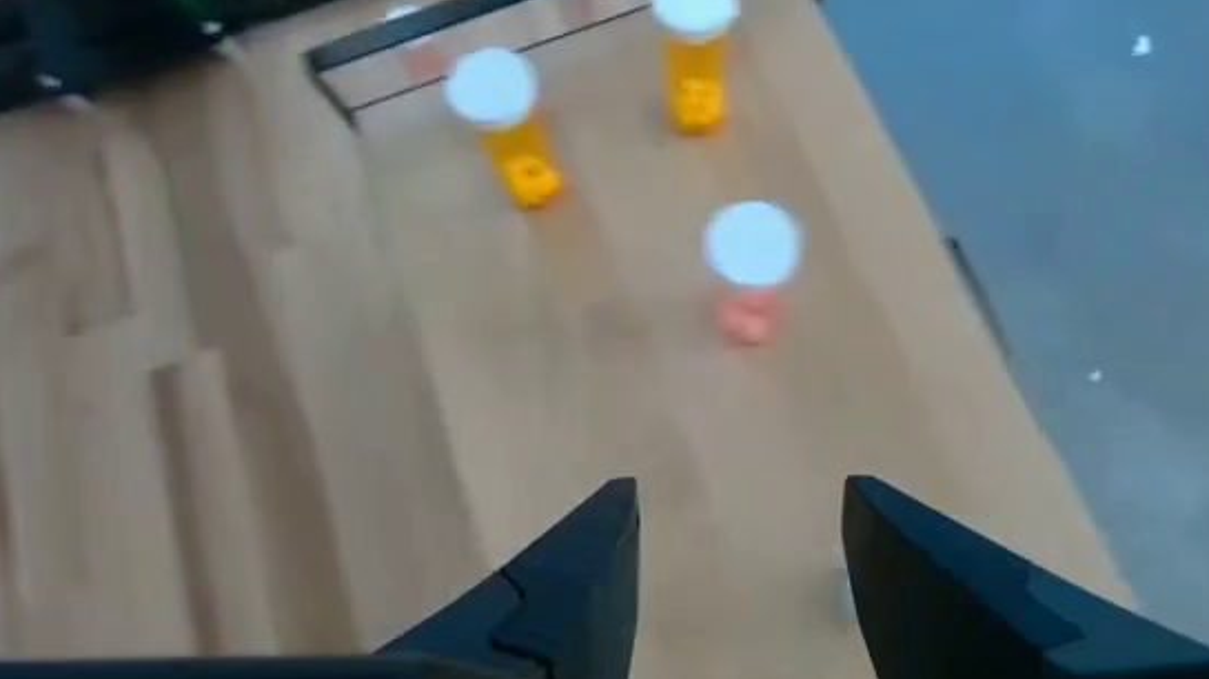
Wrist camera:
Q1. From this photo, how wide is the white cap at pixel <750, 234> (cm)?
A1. about 2.7 cm

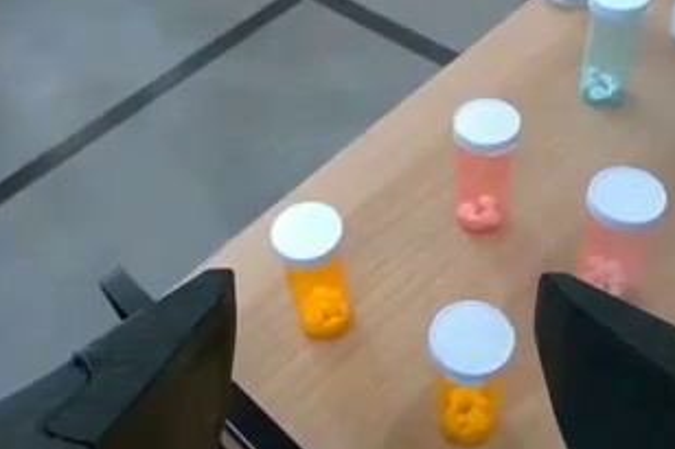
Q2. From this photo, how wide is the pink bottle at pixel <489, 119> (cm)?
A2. about 2.4 cm

